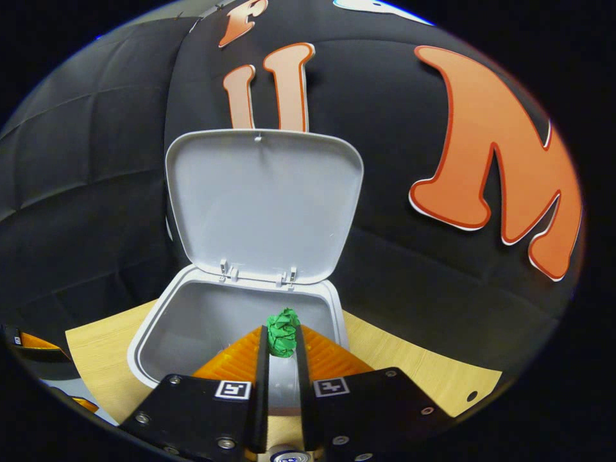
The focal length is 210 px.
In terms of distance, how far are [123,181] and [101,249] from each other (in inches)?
17.29

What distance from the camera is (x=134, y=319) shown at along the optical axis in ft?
1.428

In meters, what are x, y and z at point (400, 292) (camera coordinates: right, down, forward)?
(0.233, 0.166, 0.454)

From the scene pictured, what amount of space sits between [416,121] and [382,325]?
0.589 m

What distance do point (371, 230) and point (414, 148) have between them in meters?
0.222

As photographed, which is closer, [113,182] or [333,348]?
[333,348]

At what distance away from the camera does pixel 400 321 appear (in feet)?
1.569

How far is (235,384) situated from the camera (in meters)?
0.057

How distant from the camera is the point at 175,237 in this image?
56.1cm

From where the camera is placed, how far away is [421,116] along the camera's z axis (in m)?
0.285

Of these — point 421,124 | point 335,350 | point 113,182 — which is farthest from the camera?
point 113,182

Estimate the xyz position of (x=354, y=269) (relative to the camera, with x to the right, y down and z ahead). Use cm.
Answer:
(12.4, 11.3, 52.2)

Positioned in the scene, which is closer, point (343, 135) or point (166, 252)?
point (343, 135)

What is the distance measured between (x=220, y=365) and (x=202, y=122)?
510 mm

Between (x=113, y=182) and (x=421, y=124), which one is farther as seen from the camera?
(x=113, y=182)

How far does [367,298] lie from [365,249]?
17.1cm

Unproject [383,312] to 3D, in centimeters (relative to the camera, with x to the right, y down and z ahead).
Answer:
(22.0, 25.3, 50.9)

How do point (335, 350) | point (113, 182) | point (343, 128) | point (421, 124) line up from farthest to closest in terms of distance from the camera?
point (113, 182)
point (343, 128)
point (421, 124)
point (335, 350)

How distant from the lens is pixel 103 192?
1.581 ft

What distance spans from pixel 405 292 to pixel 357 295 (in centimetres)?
15.3

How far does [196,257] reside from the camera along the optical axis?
27.5 centimetres

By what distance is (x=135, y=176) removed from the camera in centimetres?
45.4

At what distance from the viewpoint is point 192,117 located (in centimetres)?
36.6
